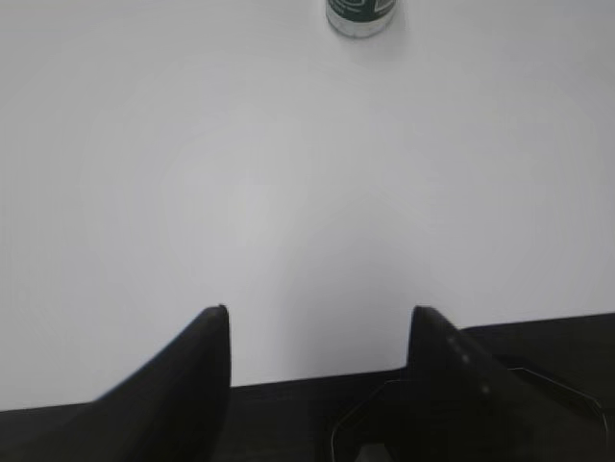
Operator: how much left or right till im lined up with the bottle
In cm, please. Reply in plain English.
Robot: Roughly 3.5 centimetres to the right for the bottle.
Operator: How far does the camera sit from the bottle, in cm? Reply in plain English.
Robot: It's 37.3 centimetres away.
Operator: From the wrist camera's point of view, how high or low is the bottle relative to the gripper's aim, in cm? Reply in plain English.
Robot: The bottle is 8.5 centimetres up.
